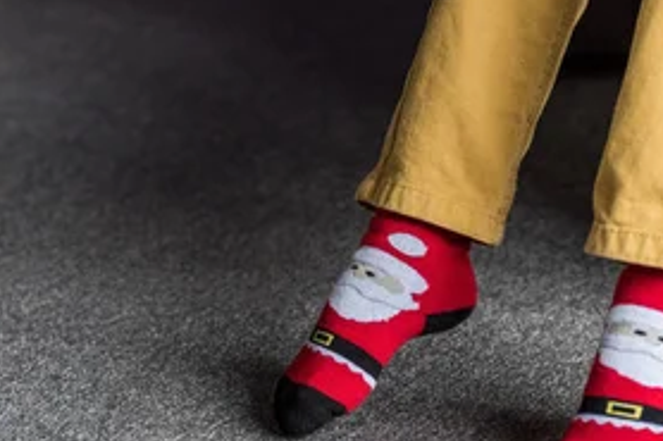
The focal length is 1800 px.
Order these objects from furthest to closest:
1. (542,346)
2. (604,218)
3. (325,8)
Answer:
(325,8), (542,346), (604,218)

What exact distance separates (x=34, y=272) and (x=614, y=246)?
51 cm

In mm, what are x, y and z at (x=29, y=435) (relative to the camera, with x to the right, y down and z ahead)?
(-176, 125, 1081)

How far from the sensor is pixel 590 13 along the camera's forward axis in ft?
5.52

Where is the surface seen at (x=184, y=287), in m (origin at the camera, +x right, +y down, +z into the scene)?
(-0.10, 0.05, 1.30)

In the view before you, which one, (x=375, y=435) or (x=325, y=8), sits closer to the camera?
(x=375, y=435)

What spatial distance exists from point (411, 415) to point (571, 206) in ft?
1.27

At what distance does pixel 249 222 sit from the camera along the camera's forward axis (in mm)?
1413

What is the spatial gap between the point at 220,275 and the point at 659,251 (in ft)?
1.39

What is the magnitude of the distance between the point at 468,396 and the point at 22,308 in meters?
0.34

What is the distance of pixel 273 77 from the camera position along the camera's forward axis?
5.89ft

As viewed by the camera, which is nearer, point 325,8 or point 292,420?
point 292,420

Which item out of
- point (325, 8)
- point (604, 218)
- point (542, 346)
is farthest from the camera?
point (325, 8)

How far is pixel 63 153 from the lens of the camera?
5.23 ft

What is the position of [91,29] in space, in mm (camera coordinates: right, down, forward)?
(-261, -208, 1984)

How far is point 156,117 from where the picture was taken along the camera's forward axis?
1.69 metres

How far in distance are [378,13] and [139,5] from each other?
0.28 metres

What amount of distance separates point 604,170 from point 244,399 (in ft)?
0.90

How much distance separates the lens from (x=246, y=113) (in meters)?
1.69

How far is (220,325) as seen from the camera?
1228mm

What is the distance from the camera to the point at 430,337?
1181 millimetres

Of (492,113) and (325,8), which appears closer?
(492,113)

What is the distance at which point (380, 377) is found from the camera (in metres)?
1.13
